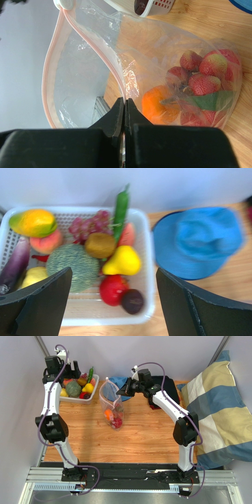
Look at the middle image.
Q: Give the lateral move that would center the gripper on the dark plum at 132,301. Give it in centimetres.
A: right by 3.6 centimetres
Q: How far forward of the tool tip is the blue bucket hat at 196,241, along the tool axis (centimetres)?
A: 16.9 centimetres
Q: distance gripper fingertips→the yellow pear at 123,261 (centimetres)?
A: 17.0 centimetres
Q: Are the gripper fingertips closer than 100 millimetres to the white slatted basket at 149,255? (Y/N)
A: N
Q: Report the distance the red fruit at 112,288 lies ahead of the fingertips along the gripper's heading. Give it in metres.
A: 0.078 metres
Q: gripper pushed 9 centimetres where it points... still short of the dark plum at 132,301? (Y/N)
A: N
